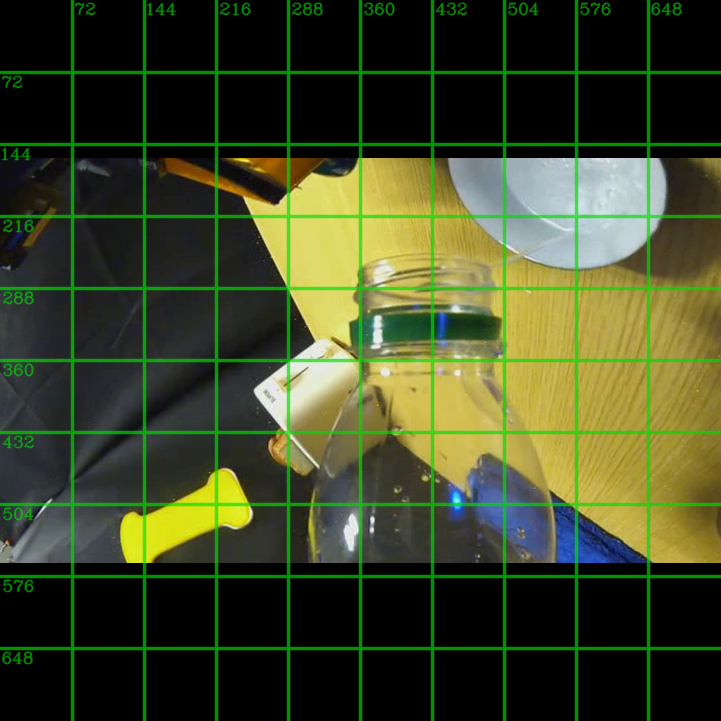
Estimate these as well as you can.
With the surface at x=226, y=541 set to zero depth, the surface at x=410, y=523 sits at -32.0 cm.
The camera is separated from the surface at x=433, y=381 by 7.2 cm.
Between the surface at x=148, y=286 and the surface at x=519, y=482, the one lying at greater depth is the surface at x=148, y=286.
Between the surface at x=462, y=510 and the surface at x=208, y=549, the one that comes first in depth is the surface at x=462, y=510.
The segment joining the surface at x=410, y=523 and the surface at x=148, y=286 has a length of 71.8 cm.
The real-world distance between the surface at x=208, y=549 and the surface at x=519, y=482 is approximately 46.2 cm.
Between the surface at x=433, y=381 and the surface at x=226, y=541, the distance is 44.2 cm.
